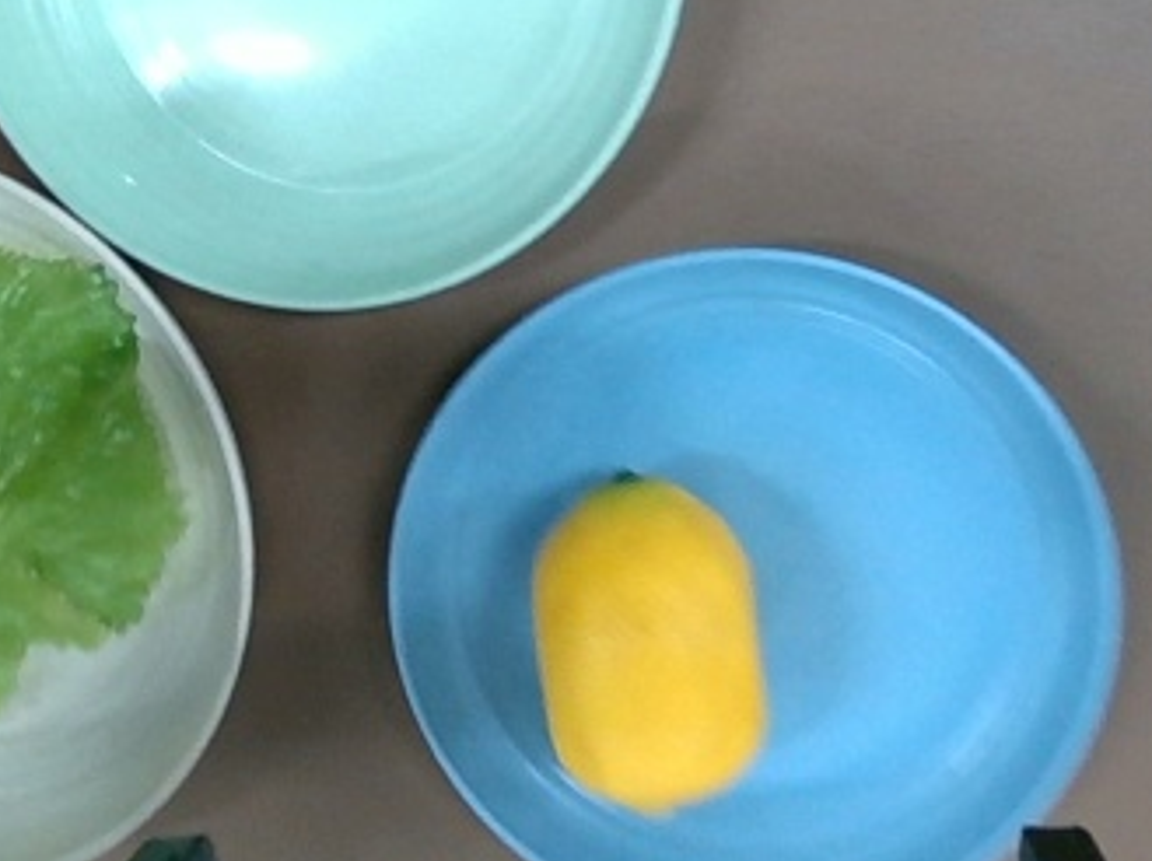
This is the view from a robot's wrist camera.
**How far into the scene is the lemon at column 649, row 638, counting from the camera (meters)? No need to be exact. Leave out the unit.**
0.33

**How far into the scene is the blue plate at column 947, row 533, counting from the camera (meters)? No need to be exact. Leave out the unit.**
0.37

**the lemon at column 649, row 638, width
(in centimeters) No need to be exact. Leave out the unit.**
5

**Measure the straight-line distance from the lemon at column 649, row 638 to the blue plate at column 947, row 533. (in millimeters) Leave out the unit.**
92

